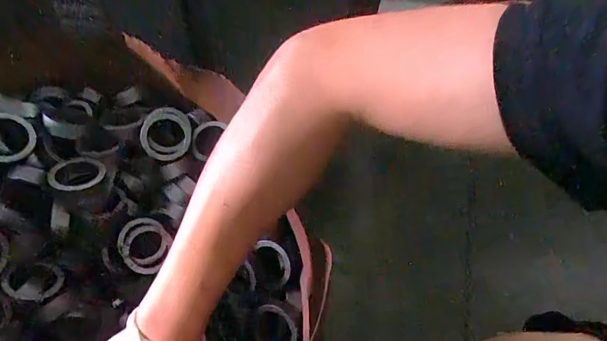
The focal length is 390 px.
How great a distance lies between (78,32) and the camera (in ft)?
1.648

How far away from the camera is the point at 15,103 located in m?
0.433

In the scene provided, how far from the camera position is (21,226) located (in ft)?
1.257

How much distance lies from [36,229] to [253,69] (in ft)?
0.877

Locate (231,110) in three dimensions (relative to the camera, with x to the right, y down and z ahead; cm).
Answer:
(-8.6, -7.2, 47.2)

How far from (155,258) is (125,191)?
84 mm

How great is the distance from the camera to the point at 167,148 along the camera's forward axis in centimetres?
44.7

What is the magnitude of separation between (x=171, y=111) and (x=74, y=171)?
0.396 feet

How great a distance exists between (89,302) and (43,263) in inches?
2.46

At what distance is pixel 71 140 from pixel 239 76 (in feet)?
0.650

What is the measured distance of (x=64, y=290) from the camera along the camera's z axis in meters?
0.405

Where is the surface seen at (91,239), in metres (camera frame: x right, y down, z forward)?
(-0.229, 0.075, 0.425)

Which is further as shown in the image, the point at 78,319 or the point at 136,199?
the point at 136,199

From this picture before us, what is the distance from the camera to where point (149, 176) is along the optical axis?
0.455 metres

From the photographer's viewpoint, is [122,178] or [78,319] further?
[122,178]

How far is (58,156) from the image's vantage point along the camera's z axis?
420 mm

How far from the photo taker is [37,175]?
402mm

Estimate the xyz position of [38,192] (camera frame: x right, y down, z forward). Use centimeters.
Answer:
(-26.6, 2.2, 39.6)

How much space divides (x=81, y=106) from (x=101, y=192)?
4.75 inches

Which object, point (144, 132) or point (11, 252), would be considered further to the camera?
point (144, 132)

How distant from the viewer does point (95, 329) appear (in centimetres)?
41.4
